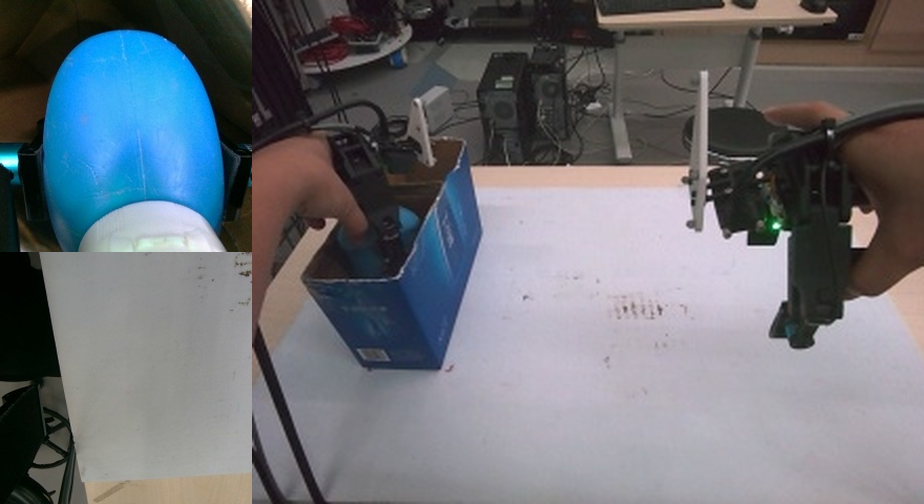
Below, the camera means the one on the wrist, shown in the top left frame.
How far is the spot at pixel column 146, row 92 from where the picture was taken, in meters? 0.072 m
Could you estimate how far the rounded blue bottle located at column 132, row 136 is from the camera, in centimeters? 6.8 cm
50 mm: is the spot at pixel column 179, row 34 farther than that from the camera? Yes
